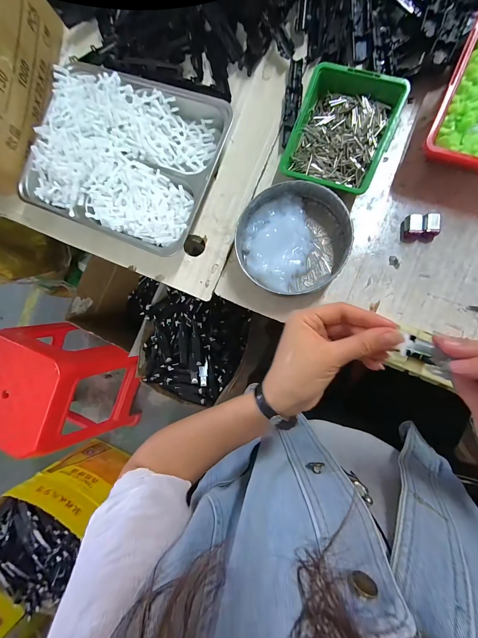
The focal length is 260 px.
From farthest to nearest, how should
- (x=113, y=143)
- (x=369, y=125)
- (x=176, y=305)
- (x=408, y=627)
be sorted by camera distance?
1. (x=176, y=305)
2. (x=113, y=143)
3. (x=369, y=125)
4. (x=408, y=627)

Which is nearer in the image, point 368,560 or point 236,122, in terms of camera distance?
point 368,560

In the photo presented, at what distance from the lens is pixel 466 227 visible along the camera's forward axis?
0.33 meters

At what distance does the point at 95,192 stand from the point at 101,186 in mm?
12

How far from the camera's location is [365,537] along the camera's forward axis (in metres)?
0.19

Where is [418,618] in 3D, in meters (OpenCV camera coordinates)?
(0.114, 0.190, 0.167)

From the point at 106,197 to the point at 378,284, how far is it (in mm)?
389

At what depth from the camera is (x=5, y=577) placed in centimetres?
75.8

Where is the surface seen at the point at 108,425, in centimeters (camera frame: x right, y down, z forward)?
(-46.9, 38.5, 94.6)

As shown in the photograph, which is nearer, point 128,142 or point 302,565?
point 302,565

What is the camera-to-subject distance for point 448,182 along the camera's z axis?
1.090 feet

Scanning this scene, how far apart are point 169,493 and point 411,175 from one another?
1.551 feet

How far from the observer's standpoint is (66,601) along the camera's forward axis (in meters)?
0.19

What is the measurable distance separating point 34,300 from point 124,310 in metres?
0.69

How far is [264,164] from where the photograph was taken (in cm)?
37.8

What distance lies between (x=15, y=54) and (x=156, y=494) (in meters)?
0.58

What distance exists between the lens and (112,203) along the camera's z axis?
37.1 cm

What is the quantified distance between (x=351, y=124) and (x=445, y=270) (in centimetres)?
21.4

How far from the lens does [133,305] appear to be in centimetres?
101.6

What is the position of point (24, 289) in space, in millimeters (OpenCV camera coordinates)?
(-1181, -162, 1444)

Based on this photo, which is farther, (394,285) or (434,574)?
(394,285)

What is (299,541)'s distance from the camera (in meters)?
0.19

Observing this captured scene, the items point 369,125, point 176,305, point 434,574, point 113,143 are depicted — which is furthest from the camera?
point 176,305
